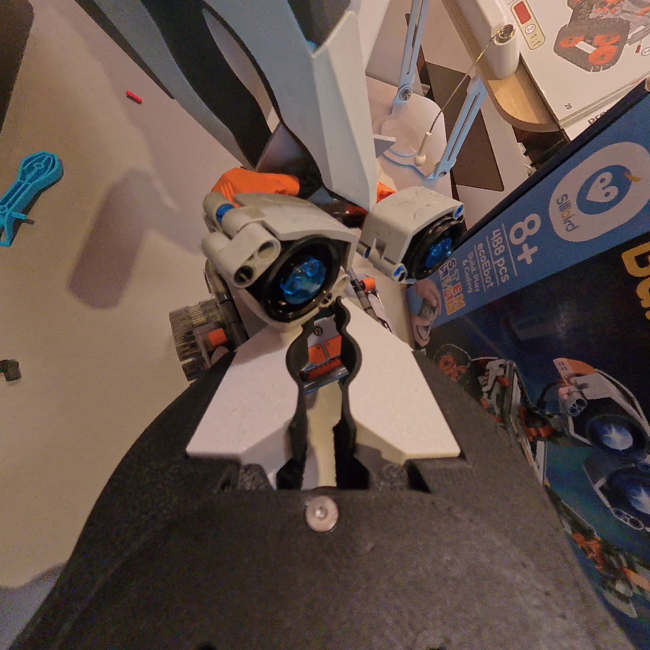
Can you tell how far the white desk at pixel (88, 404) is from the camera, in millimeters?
216 mm
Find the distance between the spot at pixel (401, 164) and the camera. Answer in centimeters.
38.1 cm
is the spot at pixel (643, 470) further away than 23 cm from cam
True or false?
false
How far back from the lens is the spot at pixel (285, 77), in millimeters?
69 mm
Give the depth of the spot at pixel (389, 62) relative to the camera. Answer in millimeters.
444 mm
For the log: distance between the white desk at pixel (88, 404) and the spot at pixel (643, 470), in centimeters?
34.5 cm
